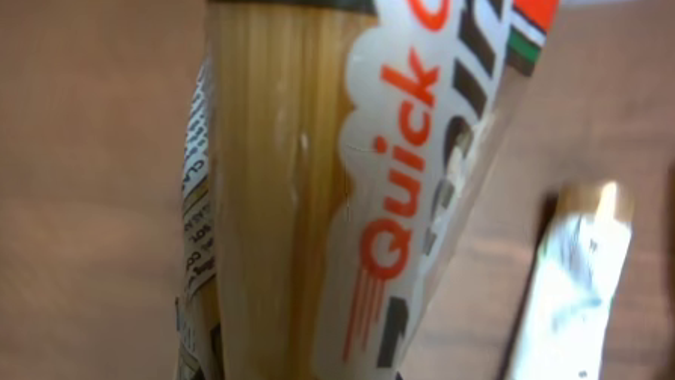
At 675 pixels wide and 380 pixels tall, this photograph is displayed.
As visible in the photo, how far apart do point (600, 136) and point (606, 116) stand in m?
0.02

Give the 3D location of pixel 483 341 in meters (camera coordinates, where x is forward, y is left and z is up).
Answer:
(0.371, -0.106, -0.112)

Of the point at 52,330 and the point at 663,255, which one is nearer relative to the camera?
the point at 52,330

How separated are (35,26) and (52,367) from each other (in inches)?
11.20

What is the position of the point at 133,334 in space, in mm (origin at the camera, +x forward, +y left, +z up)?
(351, 154, -109)

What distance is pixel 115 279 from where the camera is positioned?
14.10 inches

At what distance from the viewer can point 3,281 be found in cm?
35.1

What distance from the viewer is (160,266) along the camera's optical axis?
1.191 ft

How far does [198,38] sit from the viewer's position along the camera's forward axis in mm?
406

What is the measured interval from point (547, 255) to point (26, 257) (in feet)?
1.28

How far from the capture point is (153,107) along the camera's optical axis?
39.0cm

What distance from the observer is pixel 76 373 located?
1.120ft

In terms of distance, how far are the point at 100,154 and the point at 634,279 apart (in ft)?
1.39

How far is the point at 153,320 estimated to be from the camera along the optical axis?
13.93 inches

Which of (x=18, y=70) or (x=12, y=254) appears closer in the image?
(x=12, y=254)

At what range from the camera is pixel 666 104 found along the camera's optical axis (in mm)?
423

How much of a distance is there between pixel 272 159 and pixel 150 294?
13.43 inches

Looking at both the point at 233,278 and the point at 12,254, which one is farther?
the point at 12,254

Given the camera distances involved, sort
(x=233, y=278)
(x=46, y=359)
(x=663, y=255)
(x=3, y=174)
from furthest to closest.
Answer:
(x=663, y=255), (x=3, y=174), (x=46, y=359), (x=233, y=278)

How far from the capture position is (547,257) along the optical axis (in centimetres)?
36.3

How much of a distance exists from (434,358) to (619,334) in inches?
5.44

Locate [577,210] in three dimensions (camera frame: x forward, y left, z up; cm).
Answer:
(35.7, -16.4, -1.4)

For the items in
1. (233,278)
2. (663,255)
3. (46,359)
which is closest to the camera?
(233,278)
